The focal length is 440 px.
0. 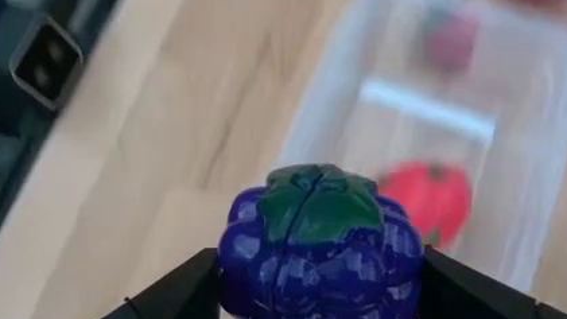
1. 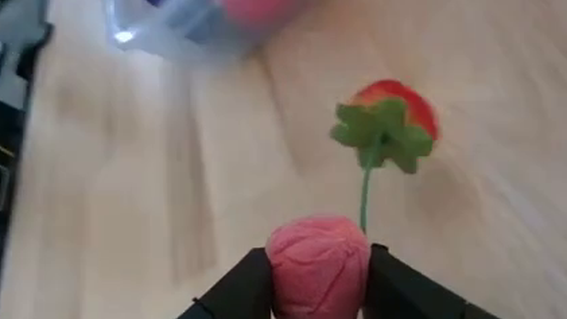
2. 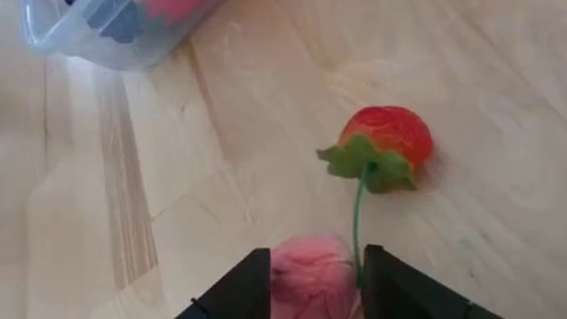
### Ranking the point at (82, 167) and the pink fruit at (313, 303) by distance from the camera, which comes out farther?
the point at (82, 167)

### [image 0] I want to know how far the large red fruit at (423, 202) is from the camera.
roughly 8.2in

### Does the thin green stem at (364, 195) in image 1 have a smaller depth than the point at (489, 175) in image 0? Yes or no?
yes

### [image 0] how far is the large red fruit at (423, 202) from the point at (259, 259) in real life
roughly 5.4in

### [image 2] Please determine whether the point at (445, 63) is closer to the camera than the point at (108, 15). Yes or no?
yes

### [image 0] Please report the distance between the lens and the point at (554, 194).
roughly 9.7in

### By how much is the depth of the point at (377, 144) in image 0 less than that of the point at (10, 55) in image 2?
4.0in

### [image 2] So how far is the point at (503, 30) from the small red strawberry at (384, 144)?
roughly 1.9in

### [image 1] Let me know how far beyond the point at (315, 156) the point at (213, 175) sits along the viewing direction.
roughly 1.2in

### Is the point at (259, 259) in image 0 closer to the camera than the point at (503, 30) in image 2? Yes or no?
yes

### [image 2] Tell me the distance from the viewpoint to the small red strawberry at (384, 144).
roughly 4.6in

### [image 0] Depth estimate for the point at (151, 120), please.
roughly 11.2in

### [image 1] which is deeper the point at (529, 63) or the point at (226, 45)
the point at (226, 45)

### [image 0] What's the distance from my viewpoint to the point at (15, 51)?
roughly 9.7in

